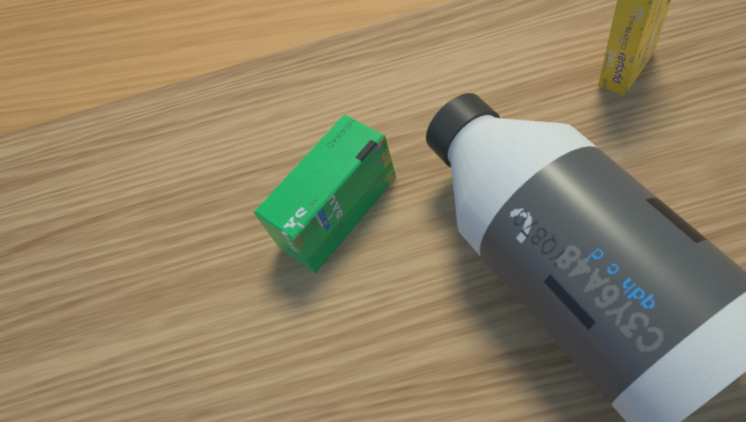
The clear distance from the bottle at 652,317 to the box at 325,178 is 1.7 cm.
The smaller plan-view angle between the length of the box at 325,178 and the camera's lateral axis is 51 deg.
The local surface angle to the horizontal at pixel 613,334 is 45 deg.
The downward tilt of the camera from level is 58 deg.
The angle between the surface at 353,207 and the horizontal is 90 deg.
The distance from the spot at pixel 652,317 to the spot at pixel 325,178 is 13.3 cm.
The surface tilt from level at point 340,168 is 0 deg.
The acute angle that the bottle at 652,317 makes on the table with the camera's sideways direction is 57 deg.
